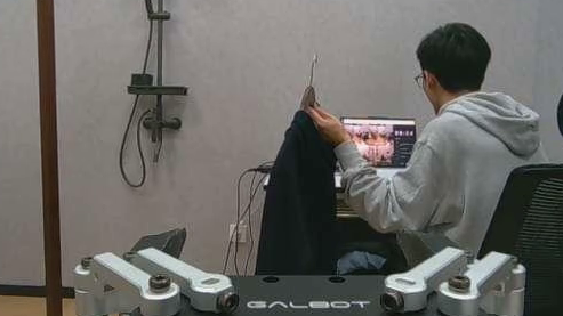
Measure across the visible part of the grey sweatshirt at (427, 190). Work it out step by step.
Real size ≈ 48.0 cm
Edges: (362, 217), (540, 145)
Apparent size = sqrt((540 - 362)^2 + (217 - 145)^2) = 192 px
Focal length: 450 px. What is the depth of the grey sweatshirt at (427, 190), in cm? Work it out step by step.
Depth = focal length * real size / apparent size = 450 * 48.0 / 192 = 112.5 cm
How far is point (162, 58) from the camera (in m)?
2.243
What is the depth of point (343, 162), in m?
1.211
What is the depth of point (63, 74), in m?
2.282
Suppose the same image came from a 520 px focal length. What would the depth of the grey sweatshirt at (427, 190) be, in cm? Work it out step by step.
Depth = focal length * real size / apparent size = 520 * 48.0 / 192 = 130.0 cm
